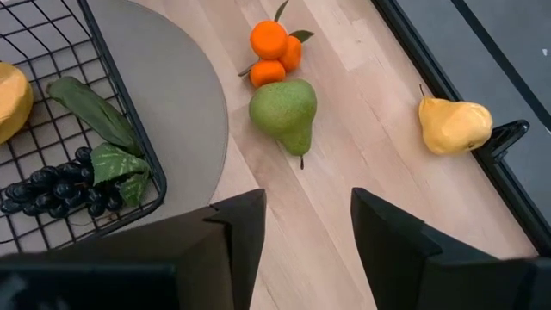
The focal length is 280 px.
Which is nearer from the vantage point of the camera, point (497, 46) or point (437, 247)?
point (437, 247)

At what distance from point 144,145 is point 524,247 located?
1.615 feet

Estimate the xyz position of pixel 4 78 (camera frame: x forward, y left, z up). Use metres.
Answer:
(0.295, 0.291, 0.081)

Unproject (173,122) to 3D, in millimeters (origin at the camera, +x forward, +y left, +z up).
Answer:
(351, 131, 41)

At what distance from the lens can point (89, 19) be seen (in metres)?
0.230

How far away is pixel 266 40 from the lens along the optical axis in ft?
1.069

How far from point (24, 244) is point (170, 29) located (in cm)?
30.8

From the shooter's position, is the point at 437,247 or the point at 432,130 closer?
the point at 437,247

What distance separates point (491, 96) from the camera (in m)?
1.384

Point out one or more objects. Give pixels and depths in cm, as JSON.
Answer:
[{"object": "pear", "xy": [284, 112], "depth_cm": 30.3}]

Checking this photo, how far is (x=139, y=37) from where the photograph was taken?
1.213 ft

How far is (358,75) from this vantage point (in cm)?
40.3

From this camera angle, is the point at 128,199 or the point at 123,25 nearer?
the point at 128,199

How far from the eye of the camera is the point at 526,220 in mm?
373

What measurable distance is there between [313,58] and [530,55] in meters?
1.766

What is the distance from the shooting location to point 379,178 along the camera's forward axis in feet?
1.220

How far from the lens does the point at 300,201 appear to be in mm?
350

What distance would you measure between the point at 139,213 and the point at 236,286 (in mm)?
280
